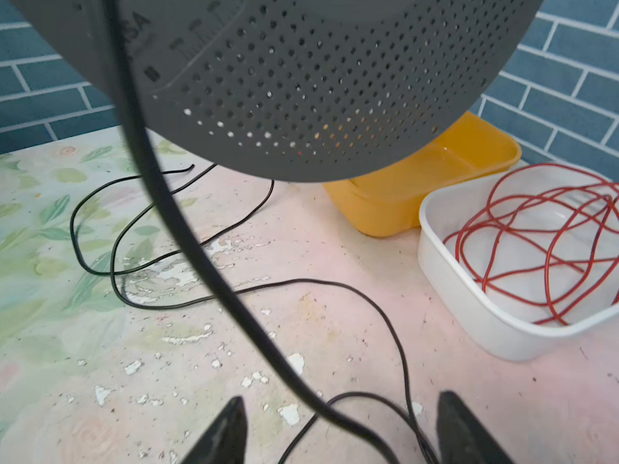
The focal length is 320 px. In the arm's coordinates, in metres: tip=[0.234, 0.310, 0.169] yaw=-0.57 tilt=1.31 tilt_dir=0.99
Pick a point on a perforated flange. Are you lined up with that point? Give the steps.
Perforated flange: at (293, 51)
Going straight down, the gripper lands: below the picture
Error right in the picture ≈ -0.016 m
Error up in the picture ≈ 0.077 m
Picture right, in the arm's axes = (cos(yaw), sin(yaw)) = (cos(-0.57), sin(-0.57)) = (0.842, -0.540)
Picture up, in the arm's axes = (-sin(yaw), cos(yaw)) = (0.540, 0.842)
Move = error right × picture right + error up × picture up = -0.016 × (0.842, -0.540) + 0.077 × (0.540, 0.842) = (0.028, 0.073) m
Target = tip + move = (0.234, 0.310) + (0.028, 0.073) = (0.262, 0.383) m
Length of the move = √(0.028² + 0.073²) = 0.078 m
Lined up (within 0.02 m)? 0.078 ≥ 0.02, so no
